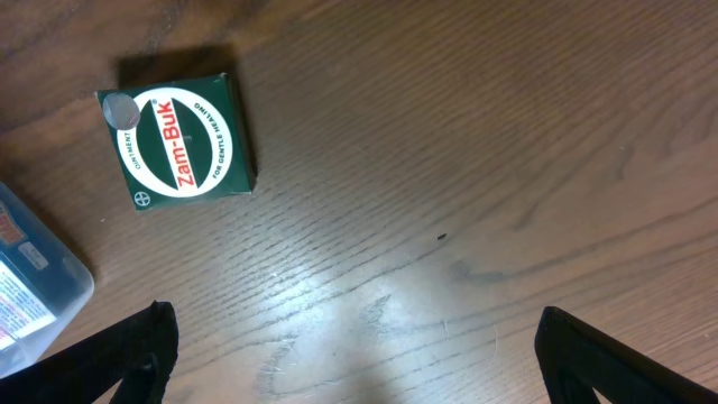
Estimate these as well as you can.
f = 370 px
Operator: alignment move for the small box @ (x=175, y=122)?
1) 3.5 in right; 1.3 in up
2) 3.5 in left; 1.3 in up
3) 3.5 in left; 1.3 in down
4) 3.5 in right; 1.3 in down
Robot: 2
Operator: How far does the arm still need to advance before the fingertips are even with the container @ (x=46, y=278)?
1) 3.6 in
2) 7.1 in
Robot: 1
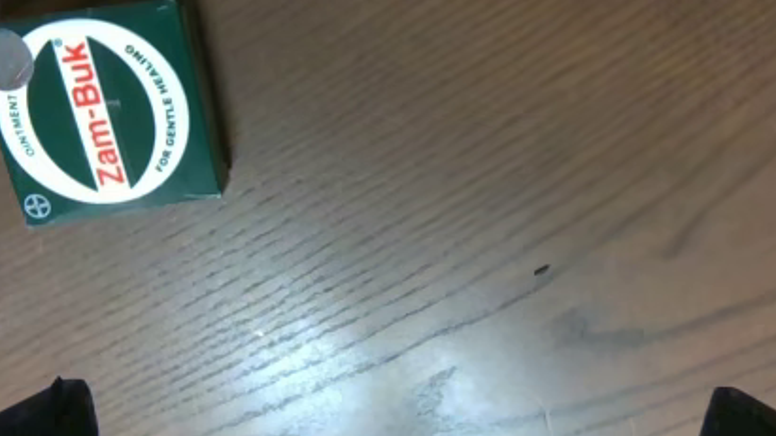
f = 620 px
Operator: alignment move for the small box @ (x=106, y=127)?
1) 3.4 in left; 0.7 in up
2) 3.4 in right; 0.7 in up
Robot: 1
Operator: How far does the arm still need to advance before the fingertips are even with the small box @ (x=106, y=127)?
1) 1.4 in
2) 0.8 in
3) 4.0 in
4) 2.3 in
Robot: 3
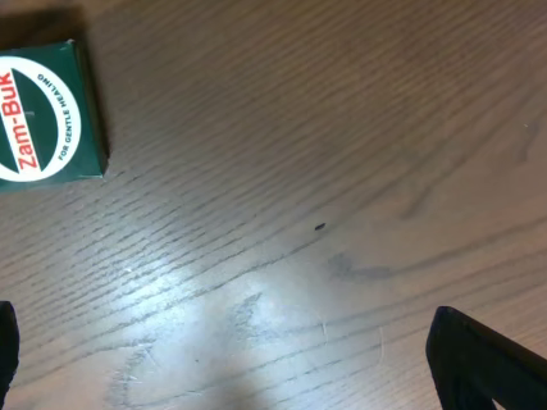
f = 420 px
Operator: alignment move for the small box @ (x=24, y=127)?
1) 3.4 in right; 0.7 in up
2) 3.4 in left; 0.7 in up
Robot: 2
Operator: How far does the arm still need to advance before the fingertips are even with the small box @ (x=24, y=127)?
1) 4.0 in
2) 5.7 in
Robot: 1
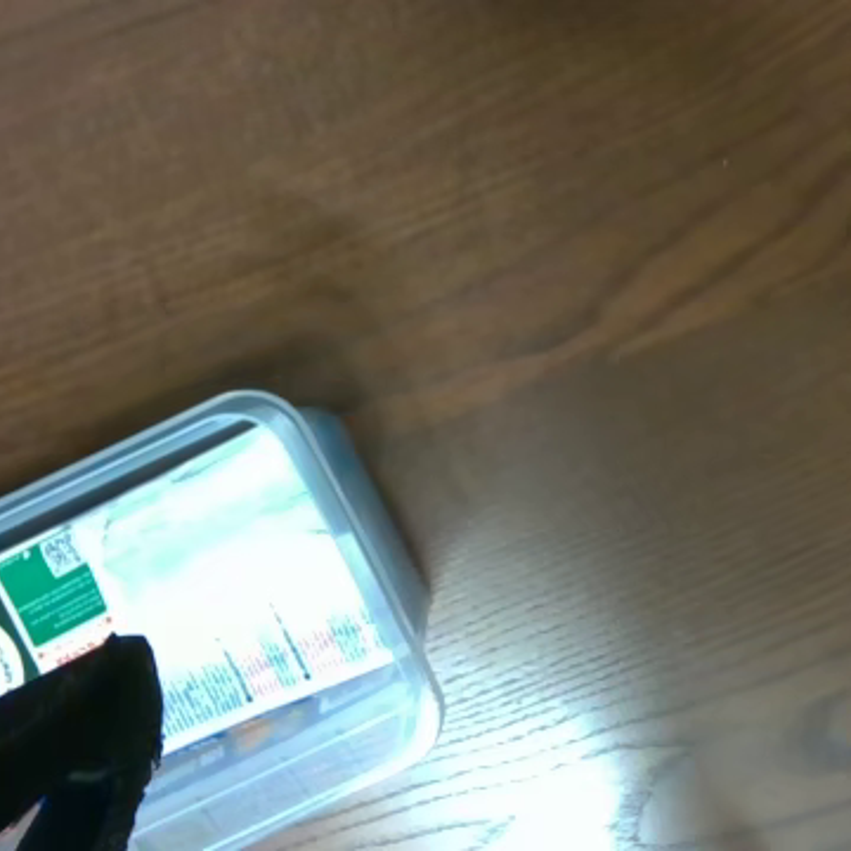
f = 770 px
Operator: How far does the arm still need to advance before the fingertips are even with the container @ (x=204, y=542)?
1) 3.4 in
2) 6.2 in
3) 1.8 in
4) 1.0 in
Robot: 2
